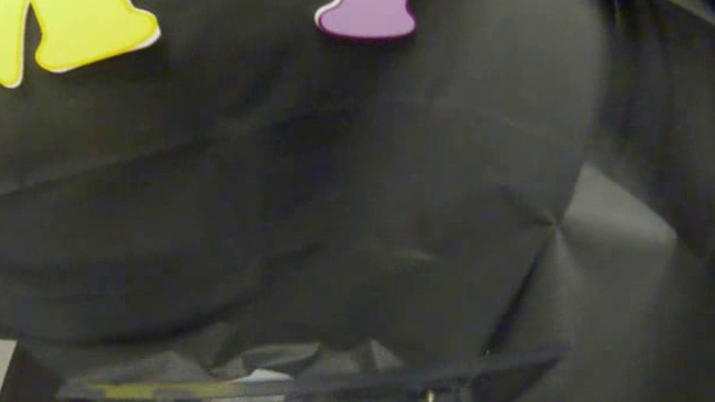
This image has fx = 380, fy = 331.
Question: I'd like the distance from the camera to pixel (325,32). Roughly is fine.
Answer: 42 centimeters

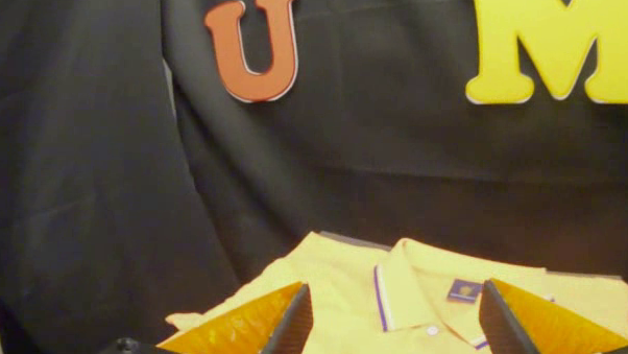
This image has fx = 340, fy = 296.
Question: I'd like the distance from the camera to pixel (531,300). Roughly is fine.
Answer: 11 centimeters

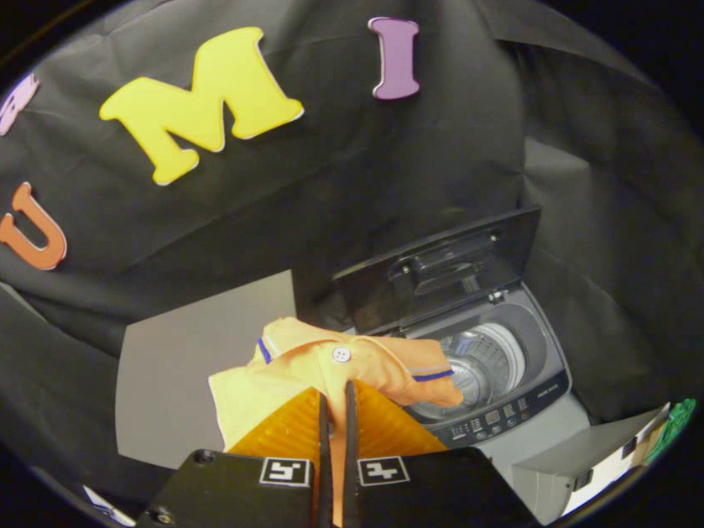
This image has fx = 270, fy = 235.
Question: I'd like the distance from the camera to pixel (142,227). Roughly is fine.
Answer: 45 centimeters

